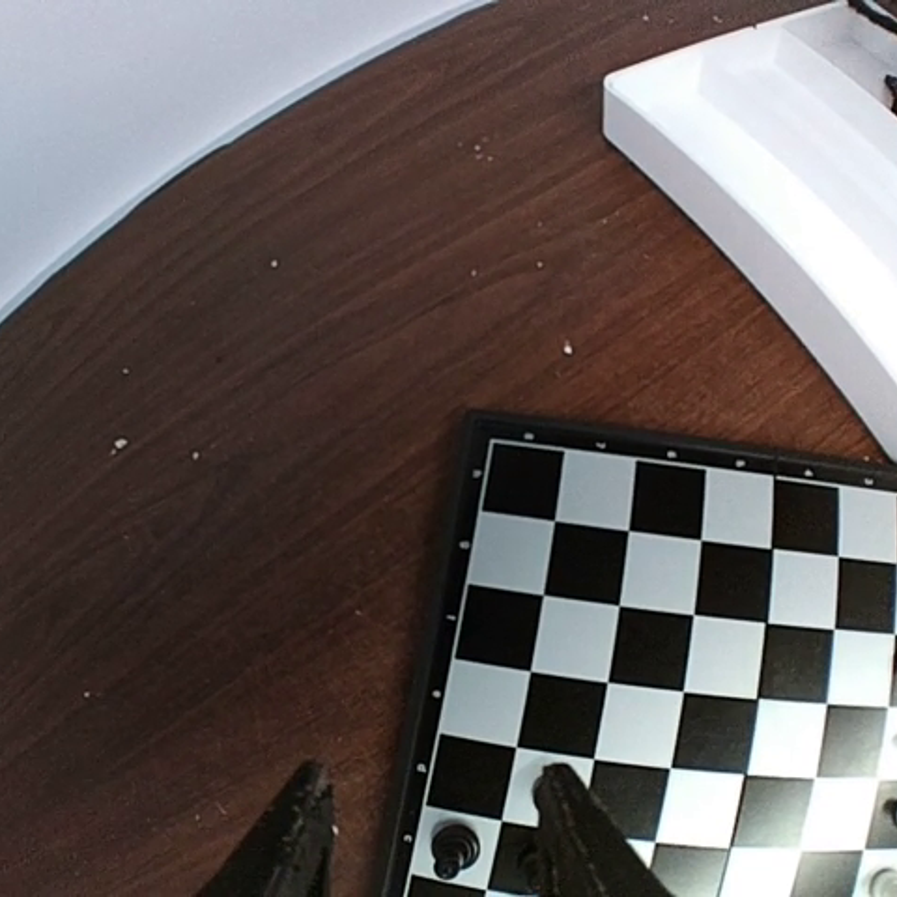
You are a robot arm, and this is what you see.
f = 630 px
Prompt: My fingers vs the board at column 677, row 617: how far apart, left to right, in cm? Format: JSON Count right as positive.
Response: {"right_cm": 9.8}

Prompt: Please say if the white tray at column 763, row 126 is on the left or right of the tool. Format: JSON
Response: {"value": "right"}

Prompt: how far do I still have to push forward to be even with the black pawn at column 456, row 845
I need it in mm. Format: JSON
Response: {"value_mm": 74}

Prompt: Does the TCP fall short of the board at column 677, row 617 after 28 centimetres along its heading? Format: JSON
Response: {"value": false}

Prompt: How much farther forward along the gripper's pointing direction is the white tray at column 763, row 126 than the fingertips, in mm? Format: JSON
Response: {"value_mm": 310}

